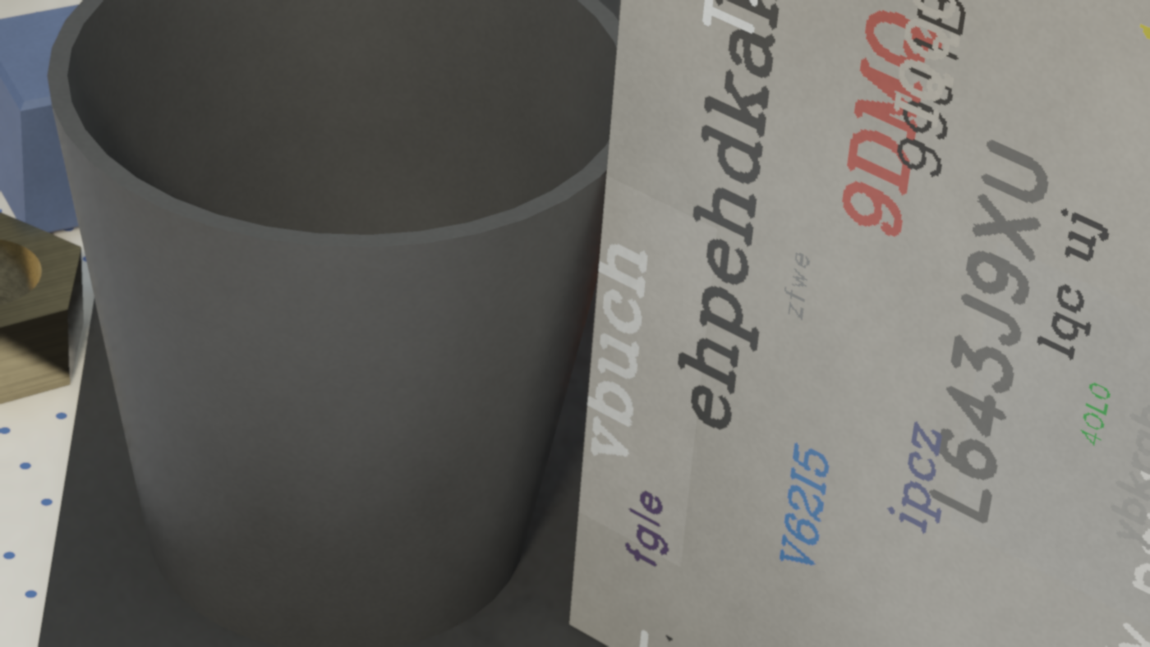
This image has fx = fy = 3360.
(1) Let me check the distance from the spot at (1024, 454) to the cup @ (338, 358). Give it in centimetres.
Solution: 10.1
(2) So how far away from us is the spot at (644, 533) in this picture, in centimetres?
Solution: 52.5
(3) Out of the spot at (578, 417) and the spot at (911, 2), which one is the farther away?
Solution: spot at (578, 417)
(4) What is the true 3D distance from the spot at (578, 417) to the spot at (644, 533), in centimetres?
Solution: 6.9
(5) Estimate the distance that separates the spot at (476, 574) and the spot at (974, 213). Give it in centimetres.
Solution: 12.5
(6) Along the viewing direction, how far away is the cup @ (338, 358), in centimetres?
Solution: 49.0
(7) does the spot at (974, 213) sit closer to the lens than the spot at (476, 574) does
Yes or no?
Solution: Yes.
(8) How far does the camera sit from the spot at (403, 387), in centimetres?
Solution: 49.7
